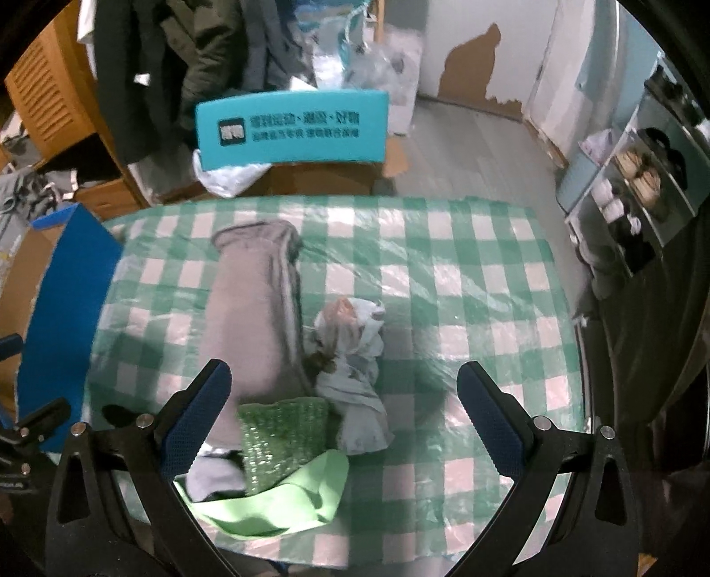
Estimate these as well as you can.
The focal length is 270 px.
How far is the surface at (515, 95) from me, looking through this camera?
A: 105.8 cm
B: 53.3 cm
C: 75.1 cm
A: 105.8 cm
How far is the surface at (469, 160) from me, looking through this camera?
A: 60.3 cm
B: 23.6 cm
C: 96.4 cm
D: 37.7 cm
C: 96.4 cm
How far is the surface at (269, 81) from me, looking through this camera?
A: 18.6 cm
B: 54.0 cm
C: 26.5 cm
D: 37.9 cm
D: 37.9 cm
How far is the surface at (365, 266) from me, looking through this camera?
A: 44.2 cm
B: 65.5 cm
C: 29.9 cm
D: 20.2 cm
C: 29.9 cm
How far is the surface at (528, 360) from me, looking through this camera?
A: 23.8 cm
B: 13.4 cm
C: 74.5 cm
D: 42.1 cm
A: 23.8 cm
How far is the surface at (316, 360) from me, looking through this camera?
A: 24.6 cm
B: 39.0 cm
A: 24.6 cm
